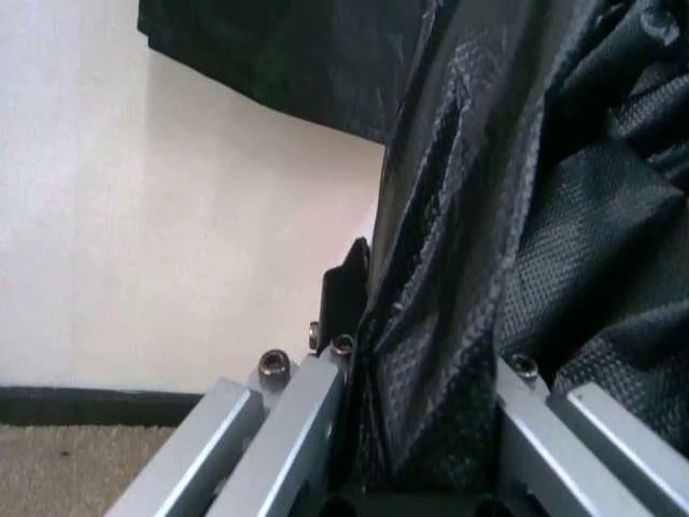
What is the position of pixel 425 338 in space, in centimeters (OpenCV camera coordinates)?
(1.9, 1.3, 8.1)

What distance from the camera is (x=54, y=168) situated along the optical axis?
0.31 metres

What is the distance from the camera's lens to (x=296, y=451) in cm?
6.5

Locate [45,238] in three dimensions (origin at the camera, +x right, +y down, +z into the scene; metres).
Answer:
(-0.286, -0.017, 0.333)

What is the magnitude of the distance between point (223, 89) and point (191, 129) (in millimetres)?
42

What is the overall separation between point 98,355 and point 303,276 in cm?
25.8

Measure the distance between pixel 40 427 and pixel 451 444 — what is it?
55.9cm

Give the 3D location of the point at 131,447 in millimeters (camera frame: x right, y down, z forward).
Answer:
(-285, 188, 469)

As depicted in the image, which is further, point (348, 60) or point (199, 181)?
point (199, 181)

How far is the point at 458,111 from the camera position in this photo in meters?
0.08

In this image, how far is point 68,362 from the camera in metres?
0.41

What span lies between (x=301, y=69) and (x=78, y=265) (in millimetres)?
279

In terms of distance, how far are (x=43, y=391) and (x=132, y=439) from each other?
0.375 feet

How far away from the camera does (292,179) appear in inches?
14.93

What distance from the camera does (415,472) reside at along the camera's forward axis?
0.08 meters

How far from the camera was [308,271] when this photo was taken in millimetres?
448

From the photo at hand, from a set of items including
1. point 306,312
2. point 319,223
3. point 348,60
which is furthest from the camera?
point 306,312

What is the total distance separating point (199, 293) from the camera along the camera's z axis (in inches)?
16.49

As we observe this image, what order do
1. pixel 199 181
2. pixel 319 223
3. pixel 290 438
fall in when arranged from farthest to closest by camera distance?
pixel 319 223
pixel 199 181
pixel 290 438

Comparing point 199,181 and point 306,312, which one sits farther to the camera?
point 306,312

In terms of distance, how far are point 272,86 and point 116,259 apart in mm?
228

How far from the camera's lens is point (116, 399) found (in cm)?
45.7

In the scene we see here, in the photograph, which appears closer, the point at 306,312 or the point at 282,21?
the point at 282,21
